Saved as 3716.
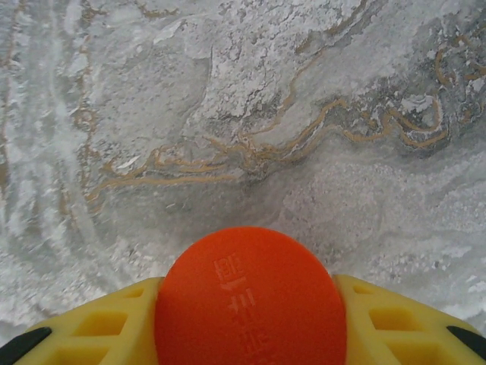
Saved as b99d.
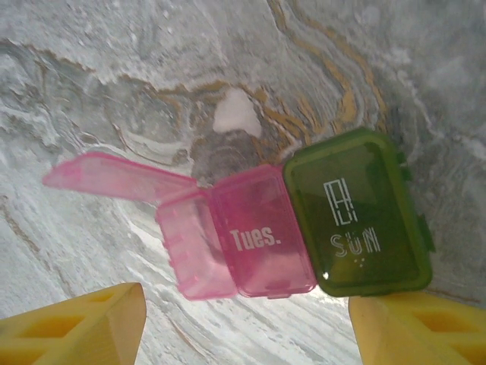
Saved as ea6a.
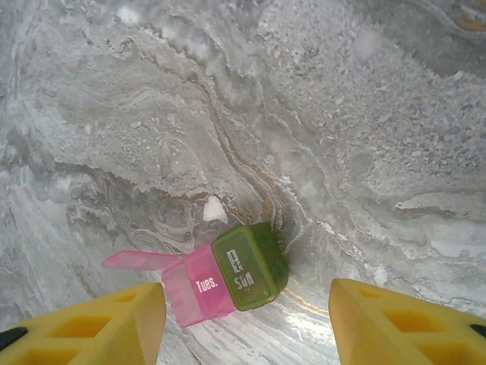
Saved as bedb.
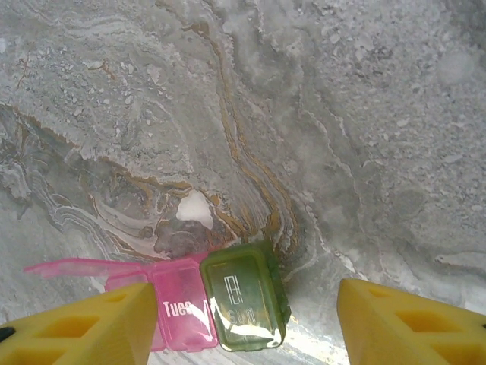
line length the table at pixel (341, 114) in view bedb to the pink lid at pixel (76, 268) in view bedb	0.18 meters.
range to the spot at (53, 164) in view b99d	0.18 meters.
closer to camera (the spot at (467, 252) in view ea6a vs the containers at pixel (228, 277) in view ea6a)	The spot at (467, 252) in view ea6a.
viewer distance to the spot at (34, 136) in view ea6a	0.38 meters.
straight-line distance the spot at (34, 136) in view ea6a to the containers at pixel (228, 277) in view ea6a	0.35 meters.
